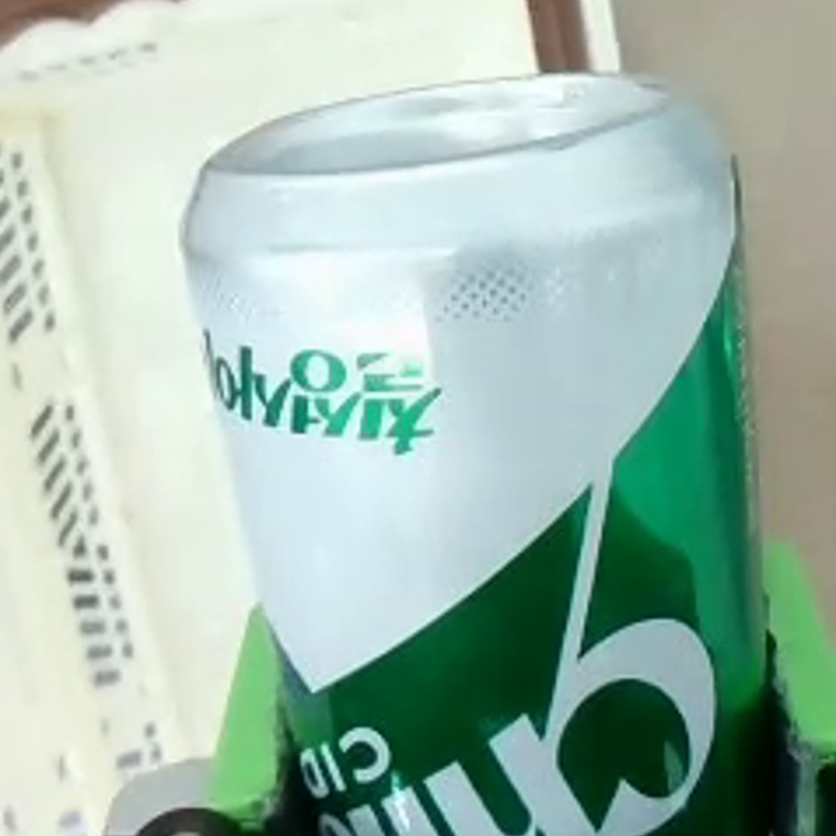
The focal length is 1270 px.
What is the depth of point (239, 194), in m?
0.104
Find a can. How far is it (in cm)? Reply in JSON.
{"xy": [470, 309], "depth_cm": 9.7}
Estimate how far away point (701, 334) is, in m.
0.106
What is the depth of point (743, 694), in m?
0.115
